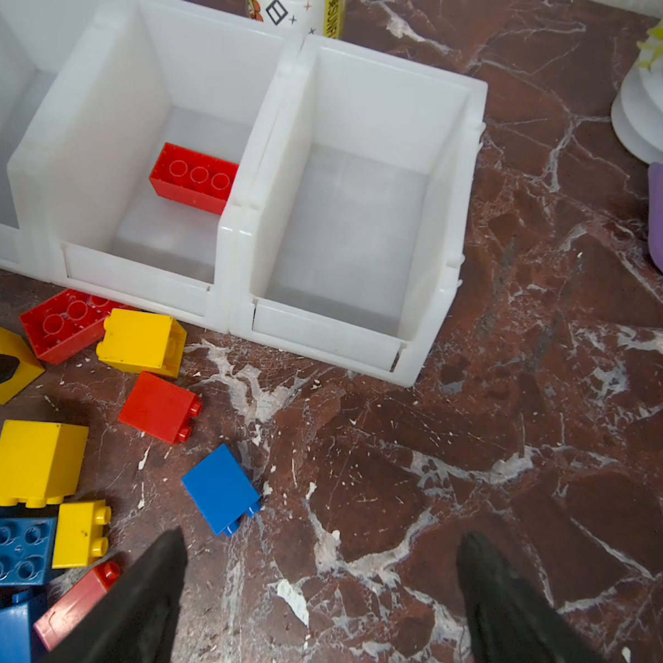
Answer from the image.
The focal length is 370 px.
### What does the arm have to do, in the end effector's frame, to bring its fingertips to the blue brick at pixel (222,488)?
5.9 cm left, then 9.1 cm down, then 10.0 cm forward

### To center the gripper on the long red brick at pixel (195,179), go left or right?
left

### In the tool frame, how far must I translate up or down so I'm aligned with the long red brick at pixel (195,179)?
6.0 cm up

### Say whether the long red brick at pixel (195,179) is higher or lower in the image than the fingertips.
higher

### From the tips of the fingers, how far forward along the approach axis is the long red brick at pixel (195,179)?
23.1 cm

